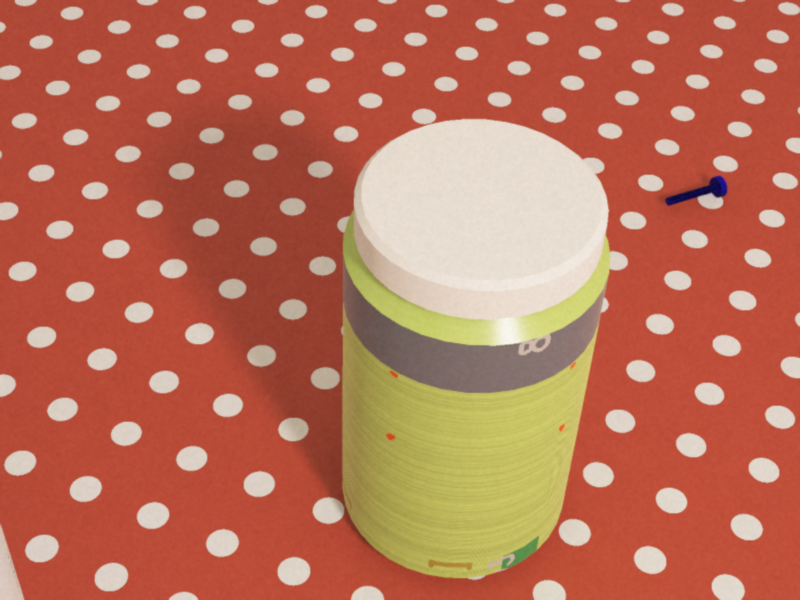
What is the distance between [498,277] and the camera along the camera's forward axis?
0.36m

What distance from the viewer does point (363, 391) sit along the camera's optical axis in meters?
0.41

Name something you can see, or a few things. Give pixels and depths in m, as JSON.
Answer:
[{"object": "jar", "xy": [467, 341], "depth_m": 0.371}]

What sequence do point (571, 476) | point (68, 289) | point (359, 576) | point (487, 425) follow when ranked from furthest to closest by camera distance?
point (68, 289)
point (571, 476)
point (359, 576)
point (487, 425)

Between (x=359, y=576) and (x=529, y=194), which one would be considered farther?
(x=359, y=576)

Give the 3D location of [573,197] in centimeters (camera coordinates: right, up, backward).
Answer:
(4.9, 2.9, -38.4)

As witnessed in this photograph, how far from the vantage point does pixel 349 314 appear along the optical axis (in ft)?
1.31

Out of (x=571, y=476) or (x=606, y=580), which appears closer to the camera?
(x=606, y=580)

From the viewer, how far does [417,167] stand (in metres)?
0.39

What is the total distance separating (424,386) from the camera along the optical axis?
1.273 ft

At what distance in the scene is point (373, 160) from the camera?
393 millimetres

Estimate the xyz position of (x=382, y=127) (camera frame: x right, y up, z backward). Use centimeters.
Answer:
(-0.8, 8.0, -62.8)

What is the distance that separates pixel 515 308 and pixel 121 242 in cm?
25.3

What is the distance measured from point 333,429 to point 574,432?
10.7 cm

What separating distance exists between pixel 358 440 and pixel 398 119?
239 mm

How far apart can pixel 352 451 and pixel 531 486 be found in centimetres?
5.9

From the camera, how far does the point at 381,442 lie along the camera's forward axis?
418 millimetres

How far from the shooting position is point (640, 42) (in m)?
0.68
